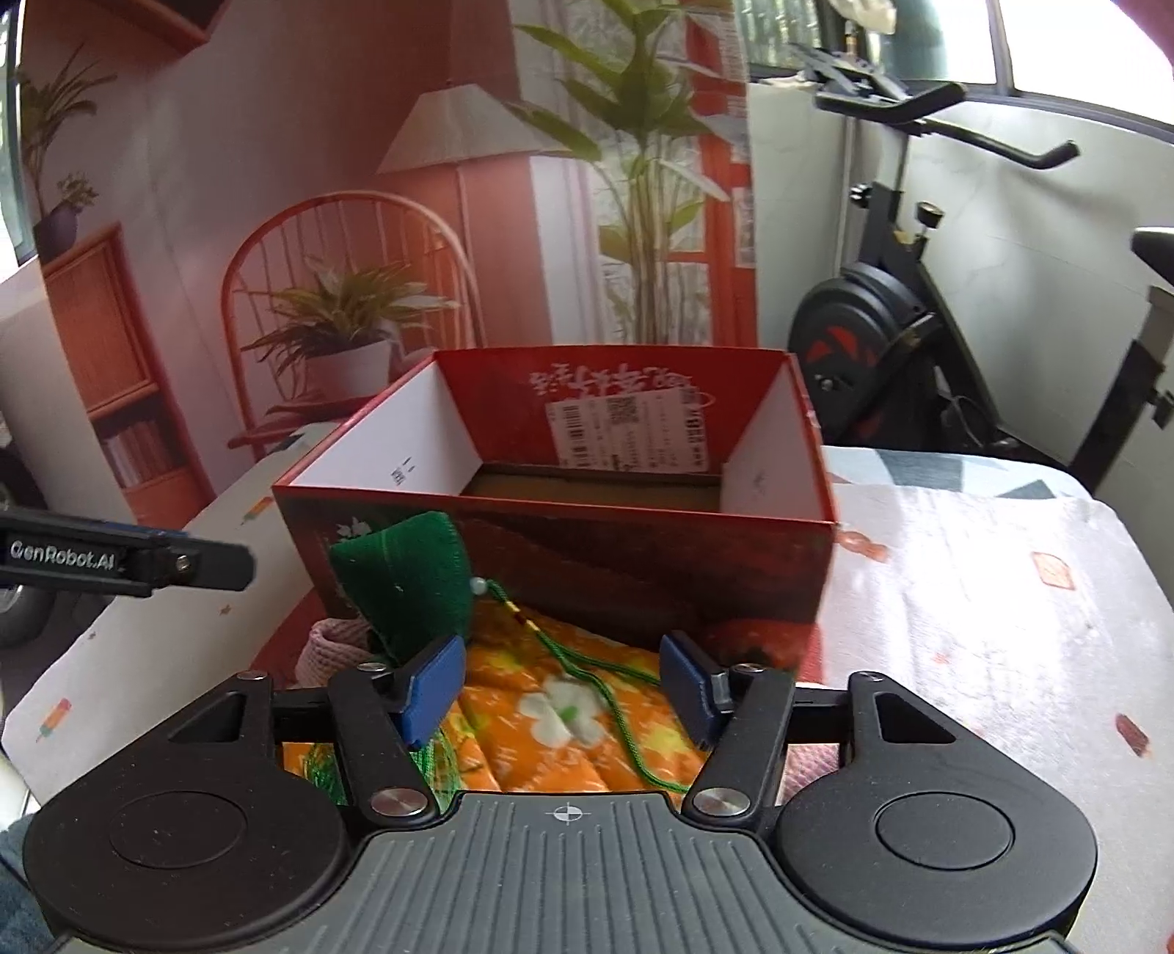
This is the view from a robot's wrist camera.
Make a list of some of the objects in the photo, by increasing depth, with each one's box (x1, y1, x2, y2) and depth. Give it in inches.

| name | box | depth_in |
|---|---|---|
| orange floral cloth | [316, 600, 704, 793] | 8.4 |
| pink cloth | [295, 619, 374, 688] | 10.1 |
| red cardboard box | [274, 346, 836, 666] | 18.1 |
| black exercise bike | [789, 47, 1174, 492] | 34.4 |

